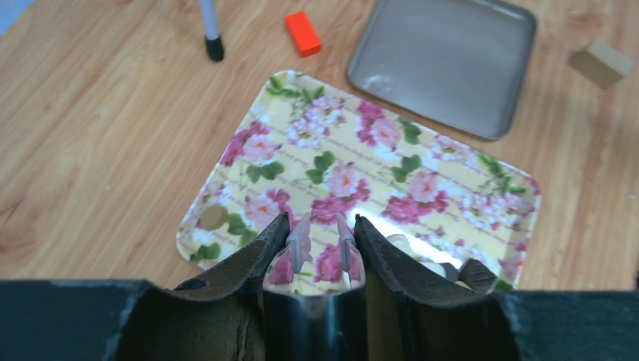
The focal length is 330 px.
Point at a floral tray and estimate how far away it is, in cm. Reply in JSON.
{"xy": [327, 157], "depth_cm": 32.8}
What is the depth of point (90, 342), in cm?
3.1
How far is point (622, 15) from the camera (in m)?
0.405
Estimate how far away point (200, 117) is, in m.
0.338
